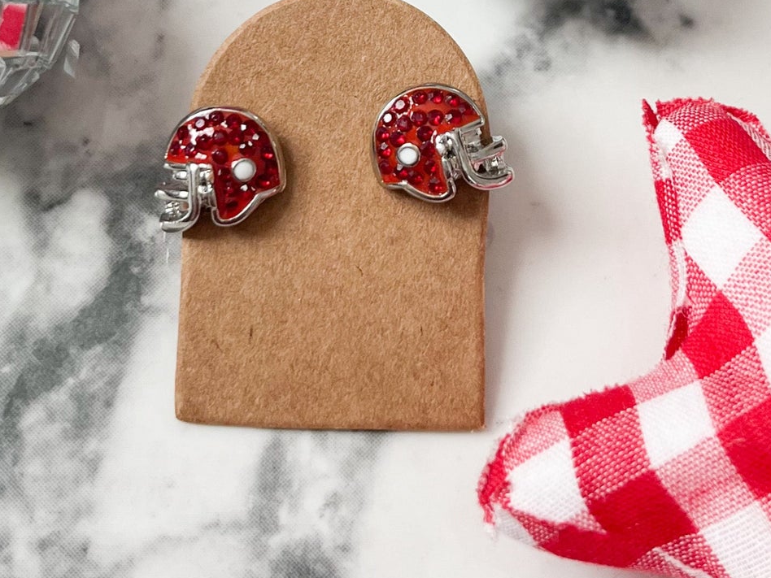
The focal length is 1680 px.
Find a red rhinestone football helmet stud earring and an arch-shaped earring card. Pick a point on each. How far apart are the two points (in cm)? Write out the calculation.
Red rhinestone football helmet stud earring: pixel (437, 144), depth ≈ 18.4 cm
Arch-shaped earring card: pixel (334, 236), depth ≈ 18.8 cm
Gap in the image plane ≈ 1.5 cm
Depth gap = 18.8 - 18.4 = 0.4 cm
Straight-line distance = sqrt(gap in the image plane^2 + depth gap^2) = sqrt(1.5^2 + 0.4^2) = 1.6 cm
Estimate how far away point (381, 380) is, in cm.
18.6
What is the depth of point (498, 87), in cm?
19.5
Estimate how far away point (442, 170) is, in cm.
18.4
